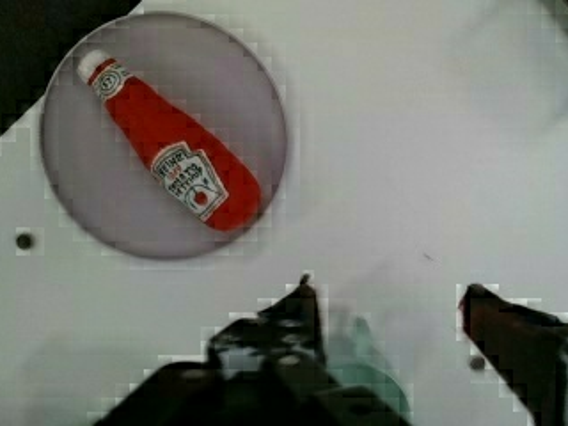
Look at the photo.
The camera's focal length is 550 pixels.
**Which has the larger depth value, point <190, 352> or point <519, 368>?
1) point <519, 368> 2) point <190, 352>**
2

**If I'm looking through this camera, how far away is point <116, 226>?
1) 544 mm 2) 804 mm 3) 1189 mm 4) 1758 mm**
1

**Give me the direct distance from point <190, 352> to point <244, 380>.
1) 861 mm 2) 477 mm**
2

**What depth would a depth sensor at the camera report for point <244, 380>?
1) 12 mm 2) 26 mm 3) 110 mm 4) 53 mm**
3

**hey which is further back, point <205, 199> or point <558, 359>
1) point <558, 359> 2) point <205, 199>**
2

**Kindly provide the distance between point <116, 226> and point <558, 359>.
1) 479 mm 2) 960 mm**
1

